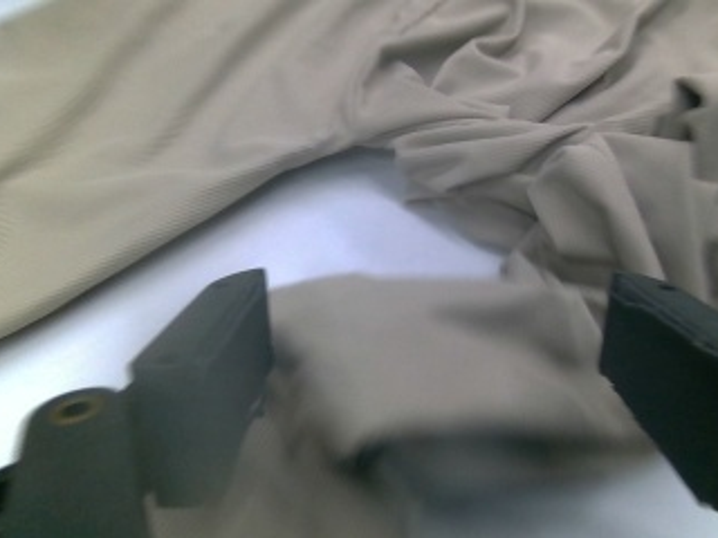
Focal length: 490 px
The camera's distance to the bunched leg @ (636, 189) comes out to 121 mm.
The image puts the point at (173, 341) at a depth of 72 mm.
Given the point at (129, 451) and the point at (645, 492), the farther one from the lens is the point at (645, 492).
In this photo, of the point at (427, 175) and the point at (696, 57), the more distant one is the point at (696, 57).
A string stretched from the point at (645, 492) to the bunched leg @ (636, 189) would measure 74 mm.
